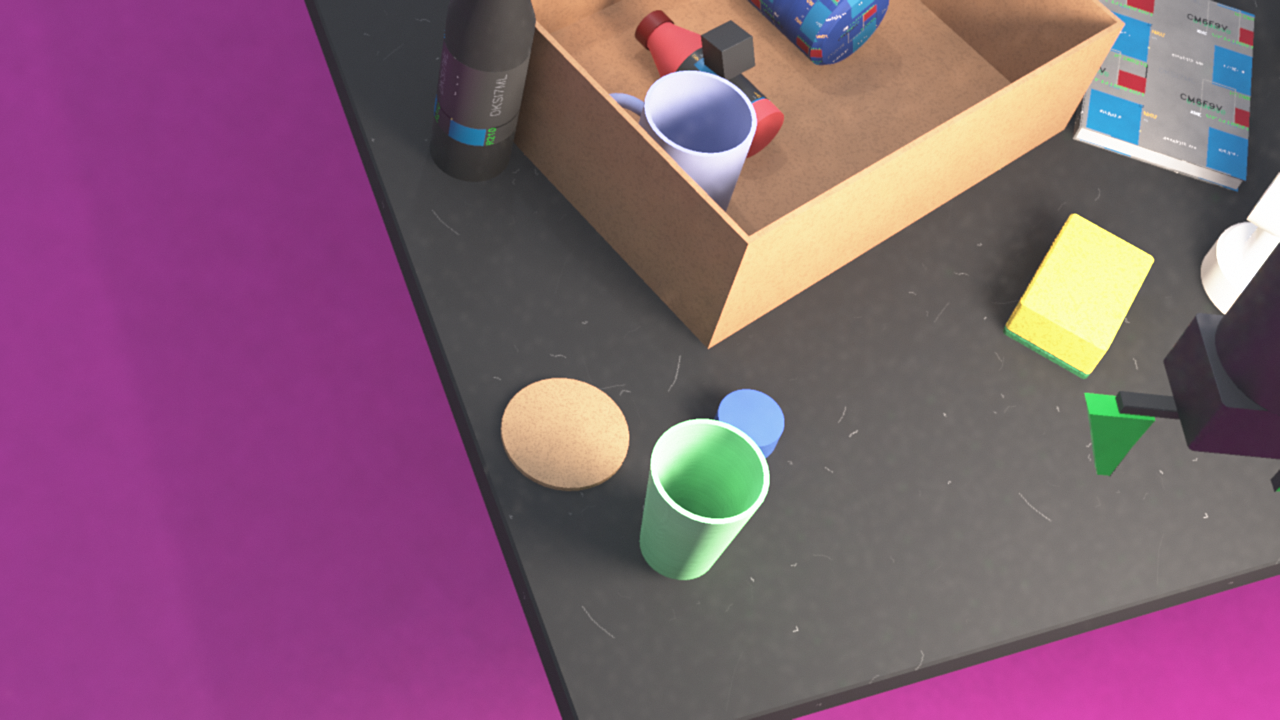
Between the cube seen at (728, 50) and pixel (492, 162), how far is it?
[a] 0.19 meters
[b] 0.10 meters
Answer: a
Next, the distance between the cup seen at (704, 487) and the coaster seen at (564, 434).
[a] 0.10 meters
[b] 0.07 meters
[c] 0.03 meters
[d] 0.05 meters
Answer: a
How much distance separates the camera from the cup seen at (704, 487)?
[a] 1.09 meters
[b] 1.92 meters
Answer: a
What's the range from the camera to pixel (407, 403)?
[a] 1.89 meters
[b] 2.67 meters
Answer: a
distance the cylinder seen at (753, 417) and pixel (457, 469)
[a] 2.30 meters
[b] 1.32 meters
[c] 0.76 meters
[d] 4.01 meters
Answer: c
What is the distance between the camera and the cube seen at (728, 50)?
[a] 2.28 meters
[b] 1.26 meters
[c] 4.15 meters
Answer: b
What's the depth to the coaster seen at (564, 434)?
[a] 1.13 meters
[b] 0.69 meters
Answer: a
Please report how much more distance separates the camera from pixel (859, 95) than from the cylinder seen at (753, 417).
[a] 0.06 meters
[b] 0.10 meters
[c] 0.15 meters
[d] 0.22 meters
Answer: d
